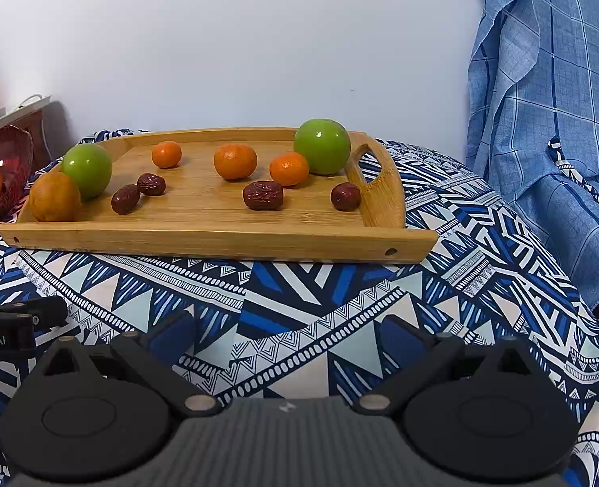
Input: Who is nearer to the camera, the point at (x=280, y=218) or the point at (x=212, y=248)?
Output: The point at (x=212, y=248).
Input: Which one is closer up, the point at (x=264, y=351) or the point at (x=195, y=230)?
Output: The point at (x=264, y=351).
Input: Is the point at (x=346, y=348) or is the point at (x=420, y=145) the farther one from the camera?
Output: The point at (x=420, y=145).
